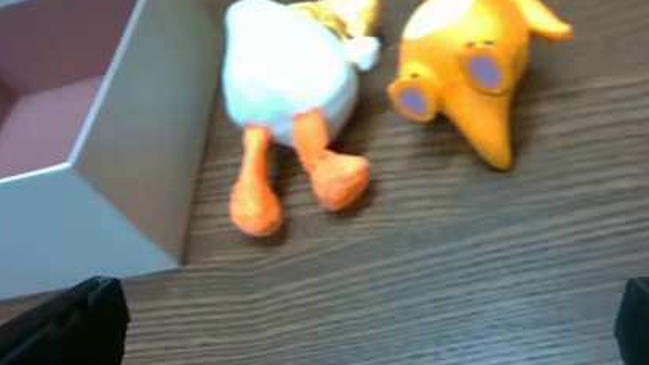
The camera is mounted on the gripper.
how far should the hand go to the side and up or down to be in front of the orange plush animal
(A) 1.9 inches to the right, 0.4 inches up
(B) 1.9 inches to the left, 0.4 inches up

A

How far forward of the tool tip is the orange plush animal, along the tool axis?
(A) 3.4 inches
(B) 12.0 inches
(C) 6.4 inches

C

